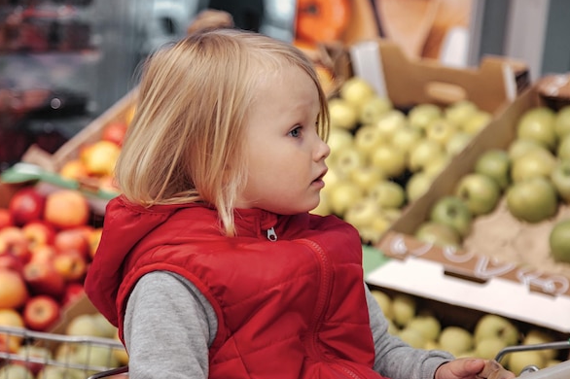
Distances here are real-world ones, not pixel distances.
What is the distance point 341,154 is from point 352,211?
417 millimetres

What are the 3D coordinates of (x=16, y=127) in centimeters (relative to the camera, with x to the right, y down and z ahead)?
(-115, -26, 353)

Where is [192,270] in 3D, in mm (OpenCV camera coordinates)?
(-120, 105, 1065)

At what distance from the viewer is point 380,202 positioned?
283 cm

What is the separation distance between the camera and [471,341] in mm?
2141

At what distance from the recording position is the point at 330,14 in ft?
16.6

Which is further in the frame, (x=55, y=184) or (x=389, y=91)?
(x=389, y=91)

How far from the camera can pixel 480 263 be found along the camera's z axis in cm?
214

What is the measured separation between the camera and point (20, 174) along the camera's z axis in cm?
283

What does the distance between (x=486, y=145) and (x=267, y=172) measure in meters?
1.92

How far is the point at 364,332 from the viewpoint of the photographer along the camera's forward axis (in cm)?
122

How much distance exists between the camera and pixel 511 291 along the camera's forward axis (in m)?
2.05

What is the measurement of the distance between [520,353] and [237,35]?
4.03 feet

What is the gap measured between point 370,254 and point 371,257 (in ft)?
0.04

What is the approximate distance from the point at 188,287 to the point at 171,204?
14 cm

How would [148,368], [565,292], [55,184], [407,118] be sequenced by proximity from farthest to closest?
[407,118] → [55,184] → [565,292] → [148,368]

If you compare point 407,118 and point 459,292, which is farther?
point 407,118

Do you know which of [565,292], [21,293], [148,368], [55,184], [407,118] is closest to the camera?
[148,368]

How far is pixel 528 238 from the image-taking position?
259 centimetres

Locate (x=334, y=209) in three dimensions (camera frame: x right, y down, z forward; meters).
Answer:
(0.17, 0.07, 2.86)

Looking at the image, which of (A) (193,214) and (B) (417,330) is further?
(B) (417,330)

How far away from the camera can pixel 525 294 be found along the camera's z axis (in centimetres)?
204

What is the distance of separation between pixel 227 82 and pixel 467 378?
0.55 metres
